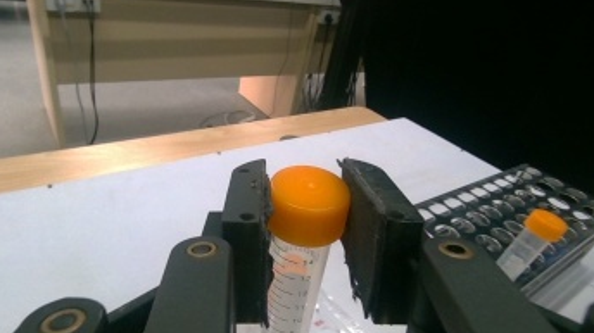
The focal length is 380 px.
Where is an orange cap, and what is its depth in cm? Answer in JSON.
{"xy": [309, 192], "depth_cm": 10.0}
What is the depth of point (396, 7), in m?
1.40
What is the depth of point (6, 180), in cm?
40.6
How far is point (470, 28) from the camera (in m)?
1.15
